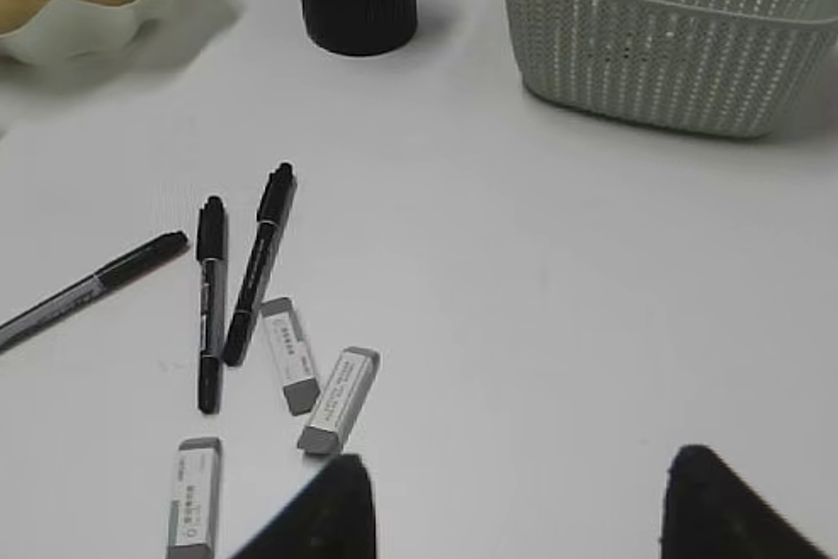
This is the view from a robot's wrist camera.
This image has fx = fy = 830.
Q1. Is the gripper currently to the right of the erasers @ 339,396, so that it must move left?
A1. yes

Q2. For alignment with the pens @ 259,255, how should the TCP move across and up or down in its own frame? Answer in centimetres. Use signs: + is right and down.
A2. [-12.7, 6.0]

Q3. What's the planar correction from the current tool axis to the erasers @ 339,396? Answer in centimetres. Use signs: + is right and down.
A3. [-7.7, 10.0]

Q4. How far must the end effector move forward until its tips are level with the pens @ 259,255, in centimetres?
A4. 30.2

